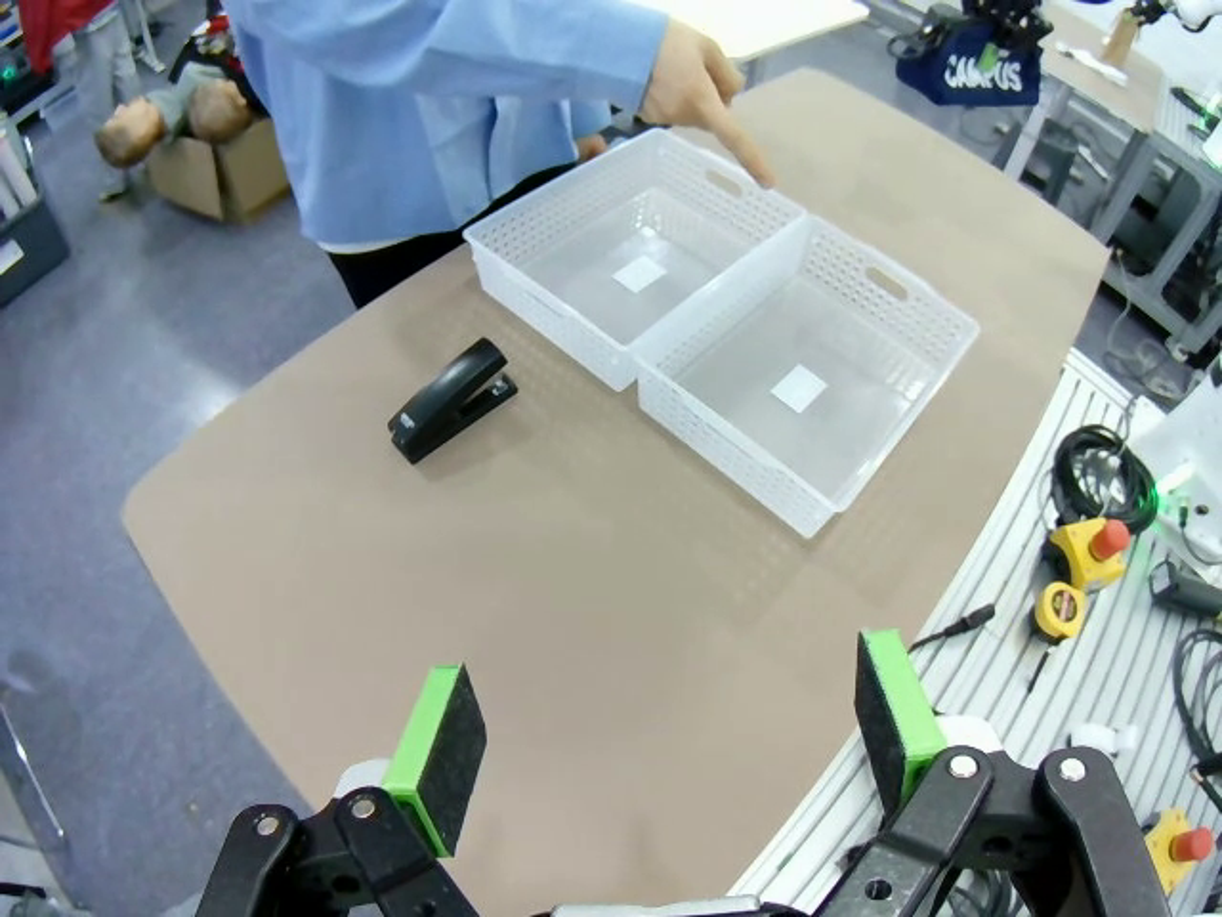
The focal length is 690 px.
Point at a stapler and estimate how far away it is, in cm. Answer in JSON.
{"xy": [453, 400], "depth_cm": 56.1}
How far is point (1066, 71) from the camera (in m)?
1.638
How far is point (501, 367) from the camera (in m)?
0.578
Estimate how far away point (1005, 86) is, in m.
0.613
